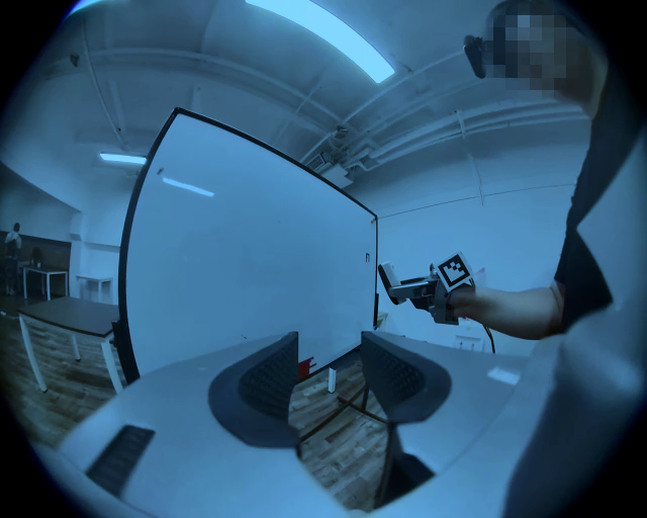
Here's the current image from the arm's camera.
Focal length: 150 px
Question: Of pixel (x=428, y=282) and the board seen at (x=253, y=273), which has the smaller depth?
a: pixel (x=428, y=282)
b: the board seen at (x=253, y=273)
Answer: a

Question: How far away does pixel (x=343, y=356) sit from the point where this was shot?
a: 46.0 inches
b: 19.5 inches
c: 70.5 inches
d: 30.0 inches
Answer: d

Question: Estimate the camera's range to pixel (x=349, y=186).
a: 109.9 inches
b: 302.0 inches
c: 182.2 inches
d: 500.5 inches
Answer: a

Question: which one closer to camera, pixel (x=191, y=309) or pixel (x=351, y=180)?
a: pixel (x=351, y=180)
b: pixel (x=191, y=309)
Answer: b

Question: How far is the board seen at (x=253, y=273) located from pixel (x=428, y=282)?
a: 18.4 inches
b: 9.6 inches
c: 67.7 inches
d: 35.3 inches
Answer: a

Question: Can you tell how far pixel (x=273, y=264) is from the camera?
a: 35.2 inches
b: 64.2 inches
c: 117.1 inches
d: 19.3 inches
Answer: d

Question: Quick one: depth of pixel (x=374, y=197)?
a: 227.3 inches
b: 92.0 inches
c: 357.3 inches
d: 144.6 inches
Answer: b

